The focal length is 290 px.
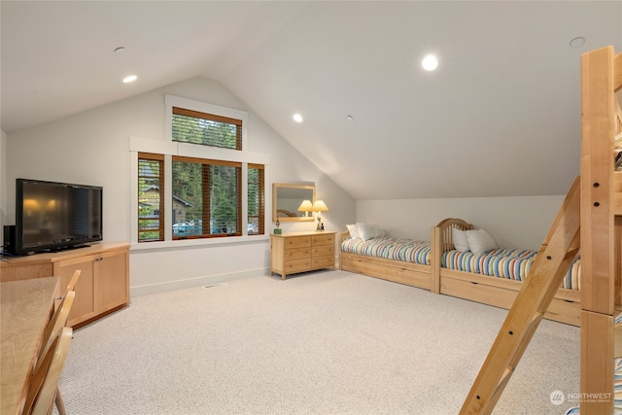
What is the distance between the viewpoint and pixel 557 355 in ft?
7.36

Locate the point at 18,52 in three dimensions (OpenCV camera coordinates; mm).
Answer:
(-1710, -905, 1717)

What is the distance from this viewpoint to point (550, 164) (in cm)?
329

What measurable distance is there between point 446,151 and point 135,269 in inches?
169

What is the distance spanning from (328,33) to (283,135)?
92.8 inches

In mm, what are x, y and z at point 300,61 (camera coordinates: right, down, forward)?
(-119, -1703, 3426)

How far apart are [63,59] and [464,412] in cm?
307

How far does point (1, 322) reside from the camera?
1.19m

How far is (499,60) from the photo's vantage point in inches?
98.6

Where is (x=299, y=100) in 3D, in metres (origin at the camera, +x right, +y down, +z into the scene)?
(-0.15, -1.48, 4.06)

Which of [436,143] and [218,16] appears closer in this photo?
[218,16]

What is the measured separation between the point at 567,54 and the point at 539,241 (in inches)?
99.3

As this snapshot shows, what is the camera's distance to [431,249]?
3.99 metres

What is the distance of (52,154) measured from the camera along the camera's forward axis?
3.28m

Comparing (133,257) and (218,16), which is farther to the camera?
(133,257)

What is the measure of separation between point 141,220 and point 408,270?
12.5 feet

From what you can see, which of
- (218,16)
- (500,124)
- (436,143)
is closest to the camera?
(218,16)

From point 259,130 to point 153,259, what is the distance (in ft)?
8.41

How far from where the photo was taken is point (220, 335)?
8.68 feet

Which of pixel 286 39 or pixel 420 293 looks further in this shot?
pixel 420 293

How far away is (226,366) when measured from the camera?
2.14m

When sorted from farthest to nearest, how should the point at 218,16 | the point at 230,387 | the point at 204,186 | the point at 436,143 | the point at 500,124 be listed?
the point at 204,186, the point at 436,143, the point at 500,124, the point at 218,16, the point at 230,387

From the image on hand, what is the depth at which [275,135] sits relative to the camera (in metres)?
5.13
